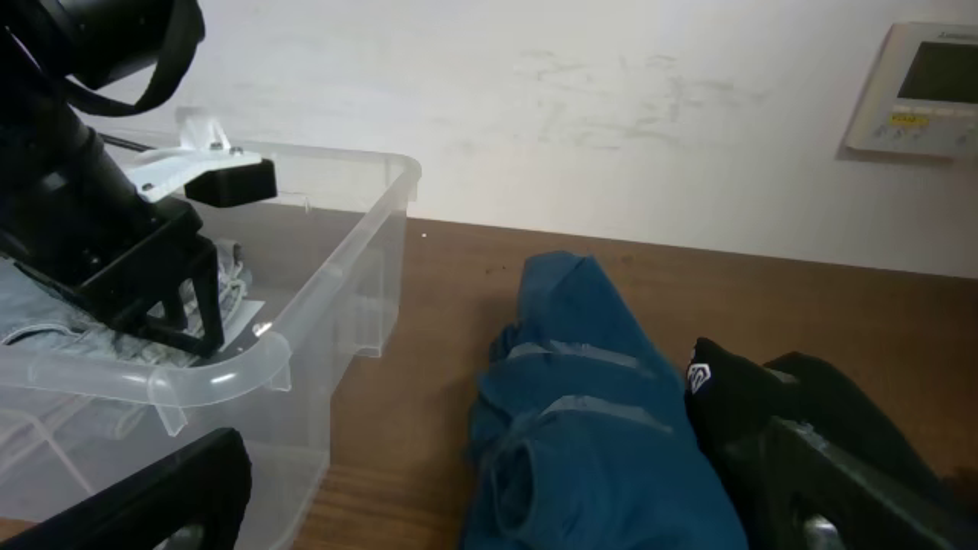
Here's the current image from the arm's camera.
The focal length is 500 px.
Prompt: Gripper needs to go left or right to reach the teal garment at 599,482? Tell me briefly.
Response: Right, no doubt.

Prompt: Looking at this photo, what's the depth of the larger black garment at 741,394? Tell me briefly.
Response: Somewhere near 0.302 m.

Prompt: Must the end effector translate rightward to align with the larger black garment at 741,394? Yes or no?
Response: Yes

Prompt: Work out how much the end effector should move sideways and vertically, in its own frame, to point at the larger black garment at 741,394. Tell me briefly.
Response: Move the gripper 0.157 m right and 0.122 m down.

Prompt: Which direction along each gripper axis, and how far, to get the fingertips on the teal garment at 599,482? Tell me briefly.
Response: Shift 0.046 m right, 0.088 m down and 0.075 m forward.

